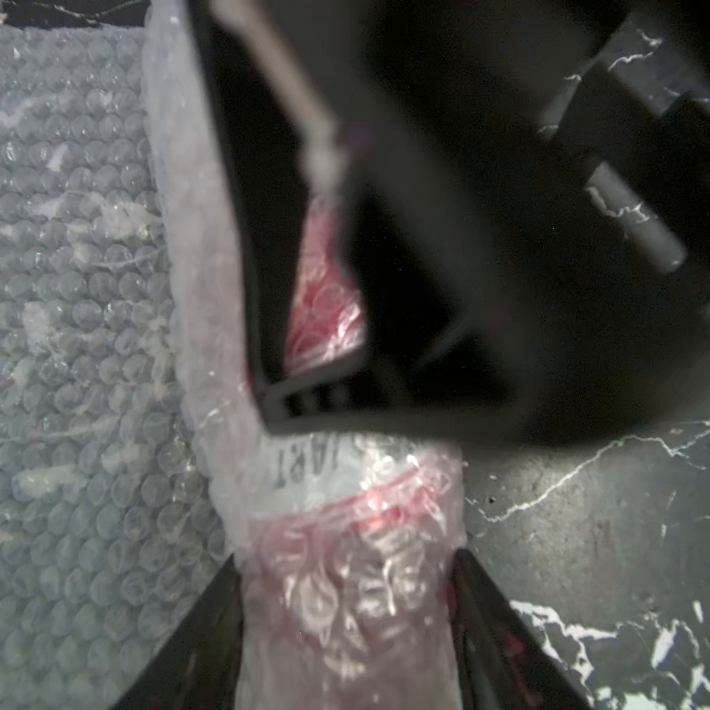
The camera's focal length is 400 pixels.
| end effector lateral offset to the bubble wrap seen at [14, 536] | Left: 12.0 cm. |
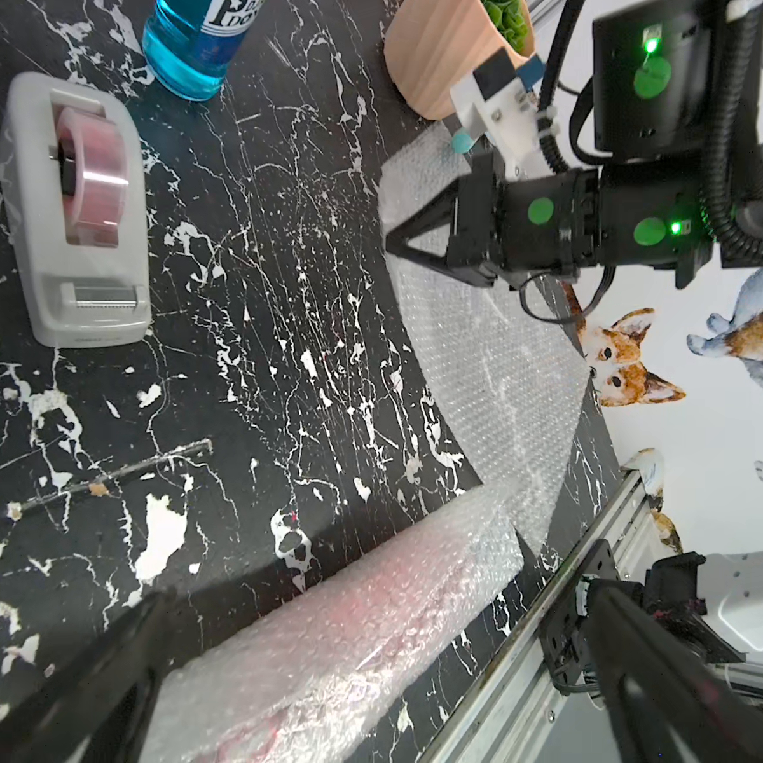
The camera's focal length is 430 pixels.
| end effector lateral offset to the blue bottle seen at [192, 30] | Left: 11.6 cm. |
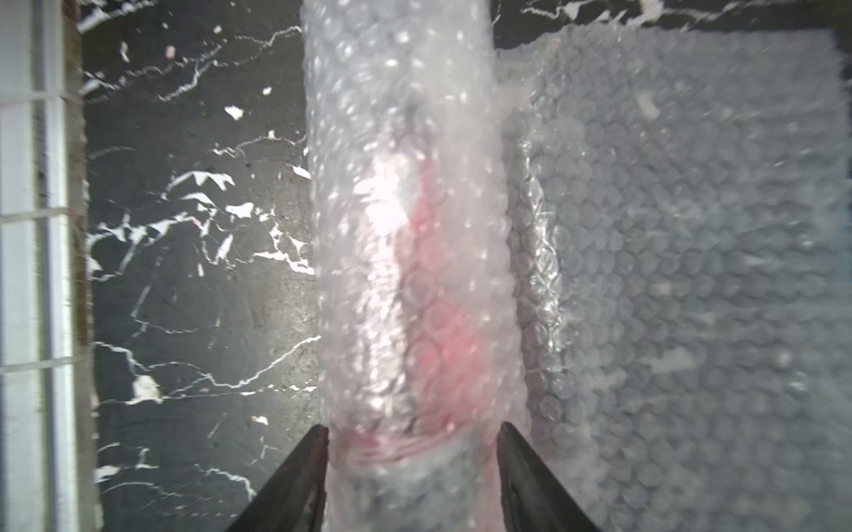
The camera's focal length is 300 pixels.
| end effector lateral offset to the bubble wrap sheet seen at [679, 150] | Right: 12.4 cm. |
